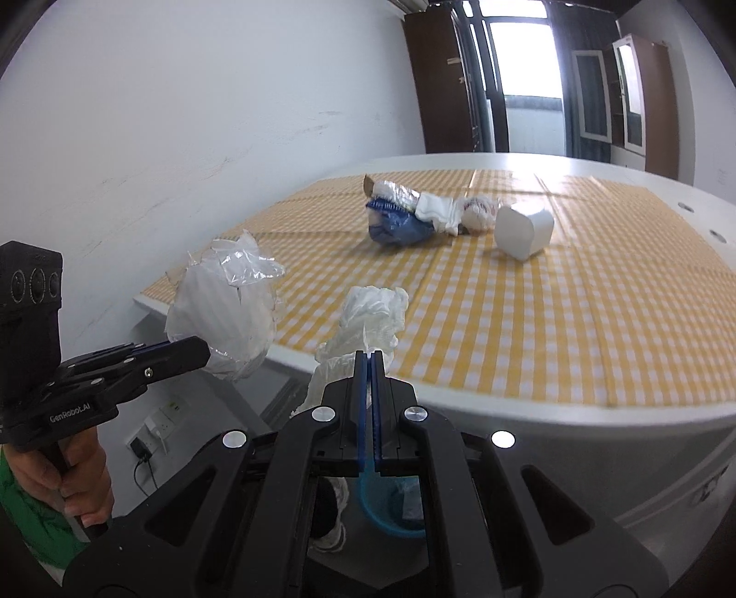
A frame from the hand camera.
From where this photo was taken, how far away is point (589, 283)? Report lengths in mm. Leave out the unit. 251
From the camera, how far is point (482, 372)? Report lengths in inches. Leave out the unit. 7.9
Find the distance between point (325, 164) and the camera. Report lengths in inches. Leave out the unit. 45.0
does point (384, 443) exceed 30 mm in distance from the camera yes
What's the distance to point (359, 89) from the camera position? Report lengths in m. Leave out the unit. 1.272
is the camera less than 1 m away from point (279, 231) yes
